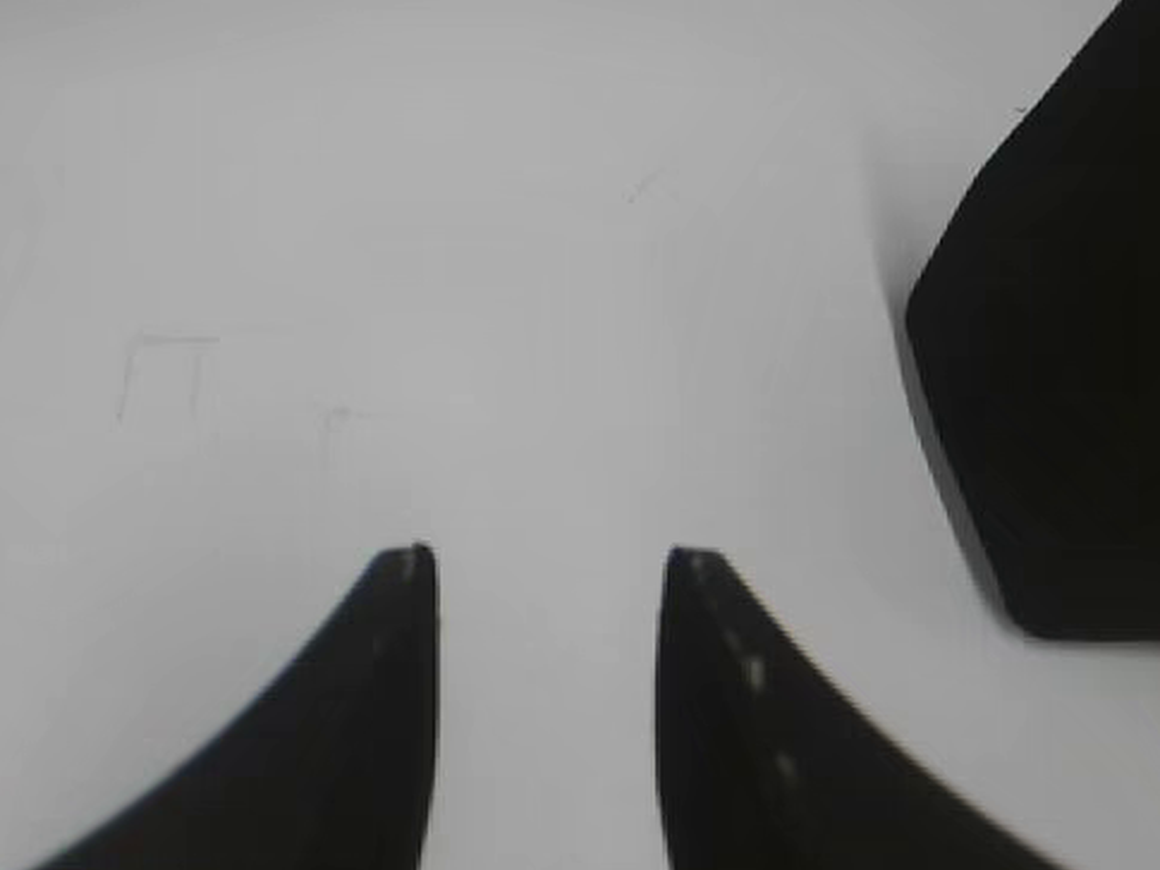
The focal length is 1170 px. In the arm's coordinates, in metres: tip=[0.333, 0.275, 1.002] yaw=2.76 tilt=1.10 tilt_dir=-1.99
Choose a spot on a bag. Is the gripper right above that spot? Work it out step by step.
Bag: pixel (1115, 331)
Where the gripper would land: below the image
Gap right in the image ~ 0.157 m
Gap up in the image ~ 0.149 m
Image right, in the arm's axes = (cos(yaw), sin(yaw)) = (cos(2.76), sin(2.76)) = (-0.928, 0.372)
Image up, in the arm's axes = (-sin(yaw), cos(yaw)) = (-0.372, -0.928)
Move = gap right * image right + gap up * image up = 0.157 * (-0.928, 0.372) + 0.149 * (-0.372, -0.928) = (-0.201, -0.080) m
New position = tip + move = (0.333, 0.275) + (-0.201, -0.080) = (0.132, 0.195) m
Length of the move = sqrt((-0.201)**2 + (-0.080)**2) = 0.216 m
Lined up (within 0.02 m)? 0.216 >= 0.02, so no
